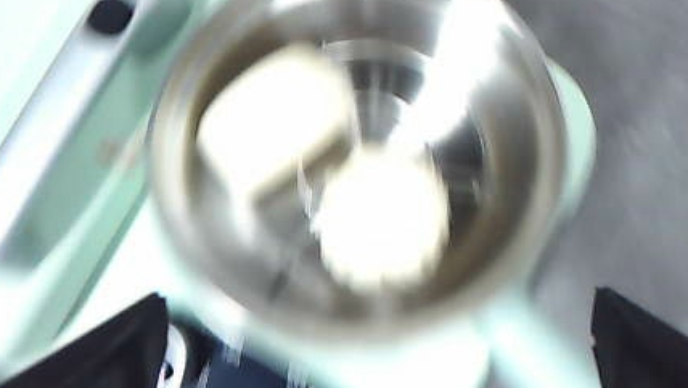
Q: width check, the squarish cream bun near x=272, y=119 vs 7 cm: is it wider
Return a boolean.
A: false
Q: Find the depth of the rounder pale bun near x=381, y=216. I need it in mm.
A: 286 mm
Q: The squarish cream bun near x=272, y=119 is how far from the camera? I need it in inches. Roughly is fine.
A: 11 in
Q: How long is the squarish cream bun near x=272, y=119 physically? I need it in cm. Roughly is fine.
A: 6 cm
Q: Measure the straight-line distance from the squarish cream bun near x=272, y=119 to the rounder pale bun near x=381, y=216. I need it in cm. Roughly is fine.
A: 6 cm
